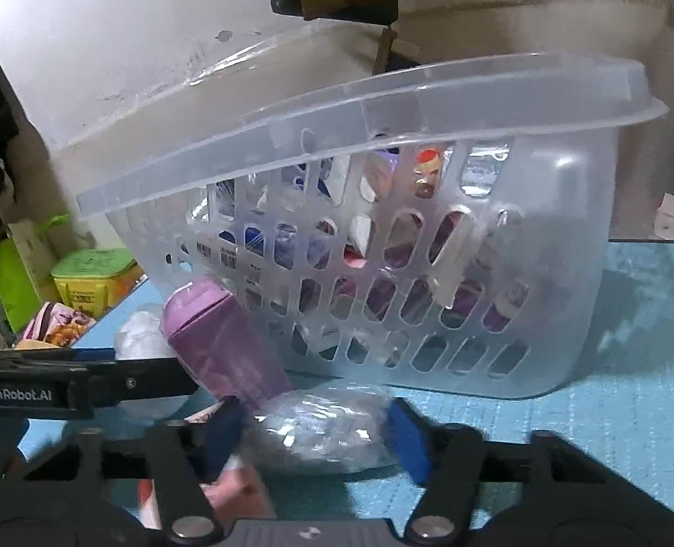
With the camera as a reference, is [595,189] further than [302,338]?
No

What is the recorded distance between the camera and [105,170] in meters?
0.953

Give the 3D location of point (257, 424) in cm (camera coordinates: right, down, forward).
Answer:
(-2.7, 5.1, 12.9)

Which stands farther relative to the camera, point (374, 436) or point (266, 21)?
point (266, 21)

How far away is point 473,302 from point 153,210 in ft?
0.467

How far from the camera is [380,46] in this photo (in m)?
0.749

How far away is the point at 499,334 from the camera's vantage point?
14.2cm

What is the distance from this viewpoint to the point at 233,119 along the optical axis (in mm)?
881

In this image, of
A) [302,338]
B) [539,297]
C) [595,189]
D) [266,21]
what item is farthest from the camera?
[266,21]

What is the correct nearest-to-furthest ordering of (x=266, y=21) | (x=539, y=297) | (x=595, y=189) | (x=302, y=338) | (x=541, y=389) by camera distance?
(x=595, y=189), (x=539, y=297), (x=541, y=389), (x=302, y=338), (x=266, y=21)

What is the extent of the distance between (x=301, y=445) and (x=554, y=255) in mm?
102

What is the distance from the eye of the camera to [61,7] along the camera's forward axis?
0.726 meters

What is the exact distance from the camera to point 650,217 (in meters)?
0.868

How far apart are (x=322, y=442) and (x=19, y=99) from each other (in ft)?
4.277

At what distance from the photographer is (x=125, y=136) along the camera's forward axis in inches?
35.67

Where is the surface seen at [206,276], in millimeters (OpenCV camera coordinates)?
(-63, 1, 191)

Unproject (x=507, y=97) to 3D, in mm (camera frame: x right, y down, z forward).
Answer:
(42, -44, 87)

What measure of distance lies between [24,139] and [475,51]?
4.037 ft

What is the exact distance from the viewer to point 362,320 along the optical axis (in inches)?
6.57

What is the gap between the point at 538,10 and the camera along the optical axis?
0.686 meters

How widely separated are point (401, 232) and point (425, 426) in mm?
62

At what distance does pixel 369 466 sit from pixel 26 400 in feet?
0.431

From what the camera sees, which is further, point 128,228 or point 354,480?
point 128,228
